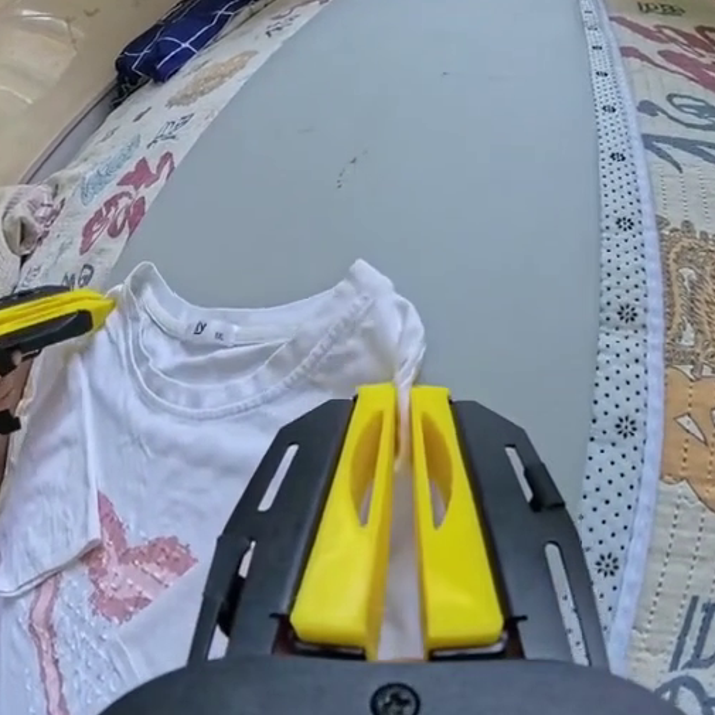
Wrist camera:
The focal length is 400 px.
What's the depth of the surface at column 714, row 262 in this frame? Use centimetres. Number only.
19.2
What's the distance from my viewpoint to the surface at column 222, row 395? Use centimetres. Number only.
27.7
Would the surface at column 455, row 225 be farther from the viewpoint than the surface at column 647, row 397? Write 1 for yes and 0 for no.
1
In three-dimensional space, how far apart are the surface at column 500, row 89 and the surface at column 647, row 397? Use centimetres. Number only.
32.3
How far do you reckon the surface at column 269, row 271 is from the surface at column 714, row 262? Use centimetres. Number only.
32.7
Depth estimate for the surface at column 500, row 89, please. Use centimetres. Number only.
32.9
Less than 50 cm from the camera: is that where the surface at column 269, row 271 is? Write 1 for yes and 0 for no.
1
